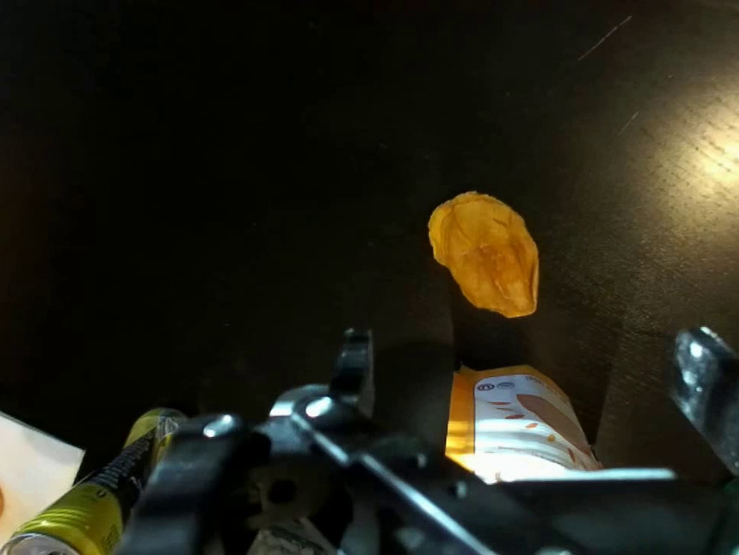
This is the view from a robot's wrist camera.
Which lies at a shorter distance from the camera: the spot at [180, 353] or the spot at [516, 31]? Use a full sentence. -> Weighing the spot at [180, 353] against the spot at [516, 31] for camera distance, the nearer is the spot at [516, 31].
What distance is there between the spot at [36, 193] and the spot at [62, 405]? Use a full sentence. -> The distance of the spot at [36, 193] from the spot at [62, 405] is about 0.17 m.
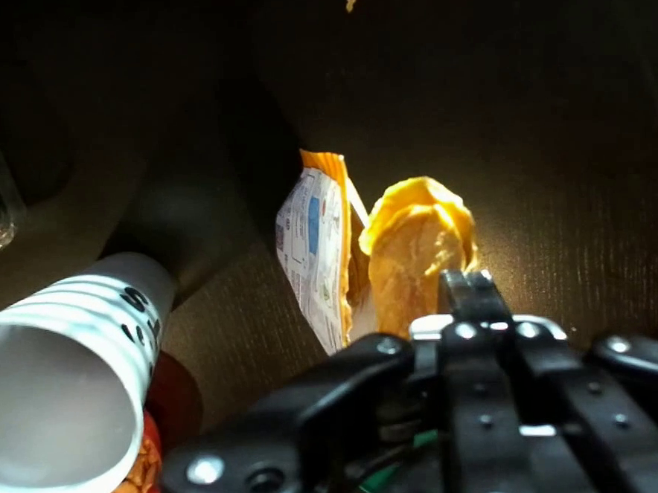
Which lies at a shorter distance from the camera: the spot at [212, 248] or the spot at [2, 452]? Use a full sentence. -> Weighing the spot at [212, 248] against the spot at [2, 452] for camera distance, the nearer is the spot at [2, 452].
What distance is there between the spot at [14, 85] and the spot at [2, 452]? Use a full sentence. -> The distance of the spot at [14, 85] from the spot at [2, 452] is about 0.23 m.
